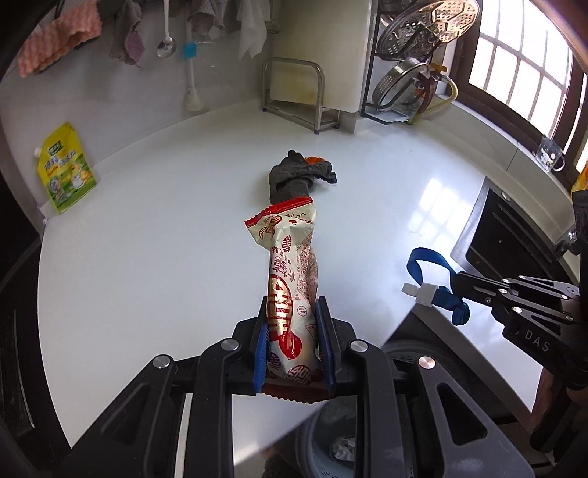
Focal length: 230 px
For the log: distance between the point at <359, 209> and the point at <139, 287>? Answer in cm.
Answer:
approx 31.2 cm
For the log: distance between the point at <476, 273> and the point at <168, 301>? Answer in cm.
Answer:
approx 41.3 cm
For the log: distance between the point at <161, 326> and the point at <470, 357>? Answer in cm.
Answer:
approx 36.8 cm
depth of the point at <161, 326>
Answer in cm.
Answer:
19.5 cm.
